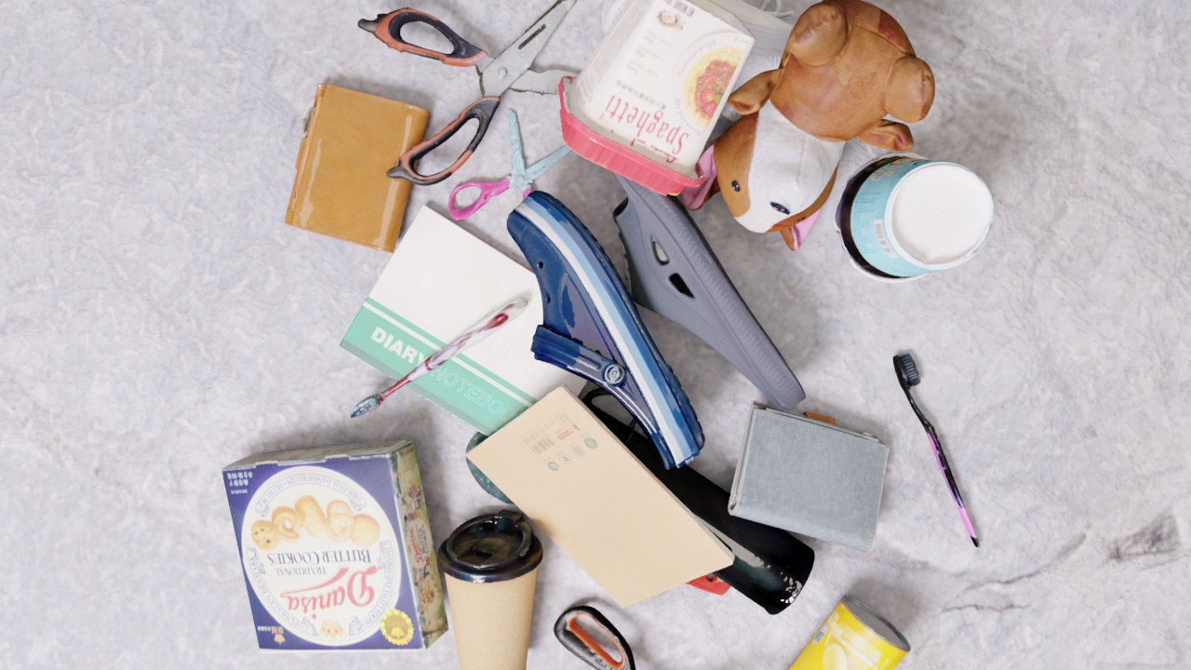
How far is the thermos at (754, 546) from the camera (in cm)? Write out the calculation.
Edge pixels: (583, 398), (812, 569)
True size parallel to the image plane ≈ 25.0 cm
Apparent size = √((812 − 583)² + (569 − 398)²) = 286 px
Focal length ≈ 850 px
Depth = focal length × true size ÷ apparent size = 850 × 25.0 ÷ 286 = 74.3 cm
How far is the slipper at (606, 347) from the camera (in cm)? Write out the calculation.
Edge pixels: (523, 198), (674, 468)
True size parallel to the image plane ≈ 25.5 cm
Apparent size = √((674 − 523)² + (468 − 198)²) = 309 px
Depth = focal length × true size ÷ apparent size = 850 × 25.5 ÷ 309 = 70.1 cm
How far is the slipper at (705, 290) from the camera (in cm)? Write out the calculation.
Edge pixels: (622, 177), (769, 401)
True size parallel to the image plane ≈ 22.3 cm
Apparent size = √((769 − 622)² + (401 − 177)²) = 268 px
Depth = focal length × true size ÷ apparent size = 850 × 22.3 ÷ 268 = 70.7 cm
